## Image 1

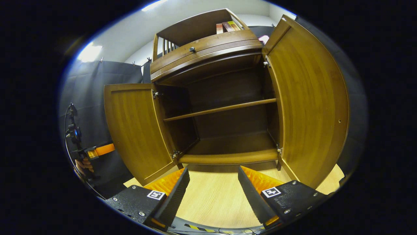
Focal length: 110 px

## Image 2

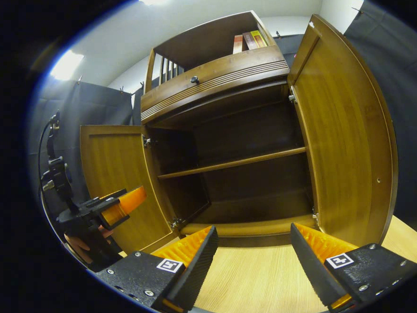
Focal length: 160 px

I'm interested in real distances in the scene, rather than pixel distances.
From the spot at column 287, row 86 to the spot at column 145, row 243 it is 0.790 m.
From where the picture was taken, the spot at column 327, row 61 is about 0.106 m away.
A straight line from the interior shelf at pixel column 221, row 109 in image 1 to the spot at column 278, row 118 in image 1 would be 0.248 m long.
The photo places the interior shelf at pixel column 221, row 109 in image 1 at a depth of 0.399 m.
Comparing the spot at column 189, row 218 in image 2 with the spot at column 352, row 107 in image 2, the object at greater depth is the spot at column 189, row 218 in image 2.
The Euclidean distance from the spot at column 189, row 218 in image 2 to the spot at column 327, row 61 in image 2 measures 0.805 m.
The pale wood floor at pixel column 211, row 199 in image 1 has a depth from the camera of 0.320 m.
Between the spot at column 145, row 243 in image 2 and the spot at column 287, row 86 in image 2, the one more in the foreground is the spot at column 287, row 86 in image 2.
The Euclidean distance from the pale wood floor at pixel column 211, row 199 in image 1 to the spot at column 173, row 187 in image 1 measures 0.378 m.
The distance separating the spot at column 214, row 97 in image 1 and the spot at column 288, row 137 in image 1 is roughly 0.594 m.
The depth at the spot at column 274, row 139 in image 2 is 0.684 m.
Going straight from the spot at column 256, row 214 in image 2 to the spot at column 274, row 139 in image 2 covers 0.414 m.
